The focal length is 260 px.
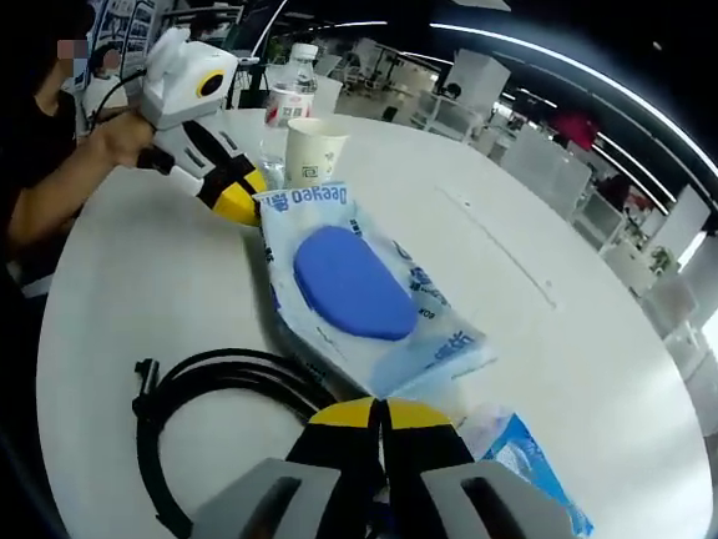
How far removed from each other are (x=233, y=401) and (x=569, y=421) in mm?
292

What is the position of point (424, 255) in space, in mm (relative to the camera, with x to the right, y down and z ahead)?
(71, -16, 284)

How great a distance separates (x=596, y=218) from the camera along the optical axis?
1.63m

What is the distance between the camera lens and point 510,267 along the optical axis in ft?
1.07

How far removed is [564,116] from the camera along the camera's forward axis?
196.7 centimetres

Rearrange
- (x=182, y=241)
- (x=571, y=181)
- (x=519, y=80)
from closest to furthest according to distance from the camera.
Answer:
(x=182, y=241), (x=571, y=181), (x=519, y=80)

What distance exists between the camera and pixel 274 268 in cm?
18.0

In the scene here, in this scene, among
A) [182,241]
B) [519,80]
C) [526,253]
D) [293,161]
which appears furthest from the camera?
[519,80]

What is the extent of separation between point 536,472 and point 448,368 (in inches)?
3.26

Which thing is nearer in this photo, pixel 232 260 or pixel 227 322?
pixel 227 322

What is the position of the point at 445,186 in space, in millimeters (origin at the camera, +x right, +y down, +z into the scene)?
(163, -160, 471)

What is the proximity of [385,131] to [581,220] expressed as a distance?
7.281ft

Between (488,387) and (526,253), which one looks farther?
(526,253)

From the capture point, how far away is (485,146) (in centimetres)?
267.3

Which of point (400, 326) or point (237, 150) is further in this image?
point (237, 150)

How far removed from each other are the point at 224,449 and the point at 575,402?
0.32 metres

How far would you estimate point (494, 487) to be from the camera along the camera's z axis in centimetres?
4.2

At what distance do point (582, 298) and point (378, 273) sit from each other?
1.345 ft

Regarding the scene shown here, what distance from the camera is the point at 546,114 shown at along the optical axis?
2.17m

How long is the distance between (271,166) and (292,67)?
139 millimetres

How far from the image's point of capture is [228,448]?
10.9 cm

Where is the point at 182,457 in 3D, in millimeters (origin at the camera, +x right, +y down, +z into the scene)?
(-101, 101, 94)

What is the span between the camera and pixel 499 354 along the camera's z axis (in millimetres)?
209
